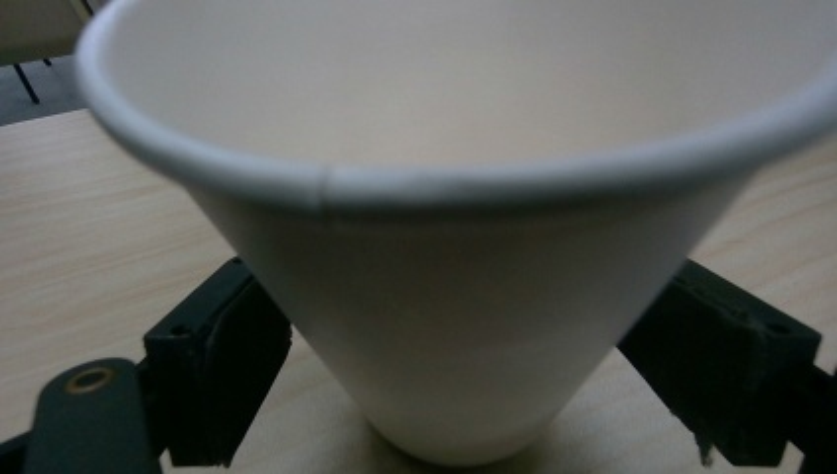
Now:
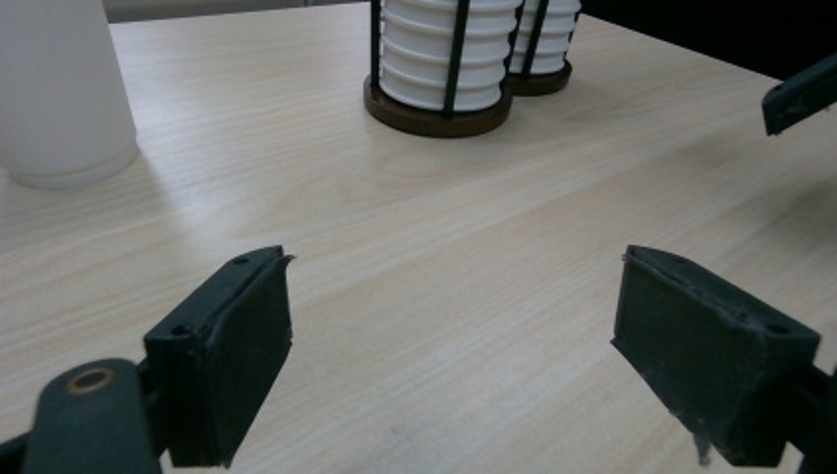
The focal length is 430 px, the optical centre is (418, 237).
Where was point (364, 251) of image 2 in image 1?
out of view
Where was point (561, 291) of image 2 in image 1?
out of view
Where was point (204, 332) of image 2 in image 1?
on the gripper
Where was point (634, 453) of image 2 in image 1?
out of view
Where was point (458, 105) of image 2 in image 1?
out of view
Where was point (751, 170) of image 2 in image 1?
out of view
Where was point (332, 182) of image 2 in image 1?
out of view
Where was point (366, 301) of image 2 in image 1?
out of view
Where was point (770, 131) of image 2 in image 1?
out of view
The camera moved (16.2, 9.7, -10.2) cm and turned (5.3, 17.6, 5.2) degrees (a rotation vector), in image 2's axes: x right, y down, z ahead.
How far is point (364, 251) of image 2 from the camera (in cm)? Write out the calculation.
Match in image 1: out of view, so can't triangulate
Estimated depth ~ 19.7 cm
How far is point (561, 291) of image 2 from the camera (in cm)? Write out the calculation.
Match in image 1: out of view, so can't triangulate
Estimated depth ~ 18.8 cm
